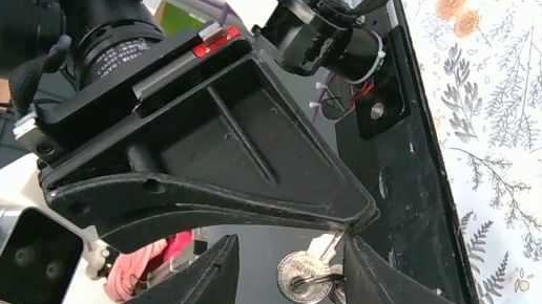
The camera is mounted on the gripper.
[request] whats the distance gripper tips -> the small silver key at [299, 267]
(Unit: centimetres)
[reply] 1.2 centimetres.
